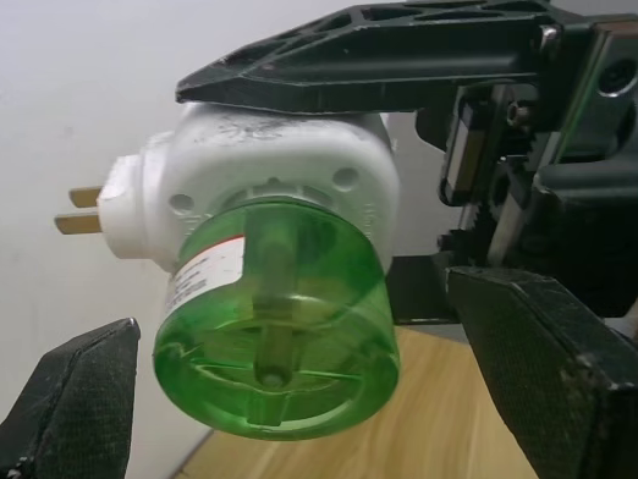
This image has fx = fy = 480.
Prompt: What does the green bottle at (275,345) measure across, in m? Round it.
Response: 0.04

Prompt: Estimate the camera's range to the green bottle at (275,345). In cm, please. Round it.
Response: 9

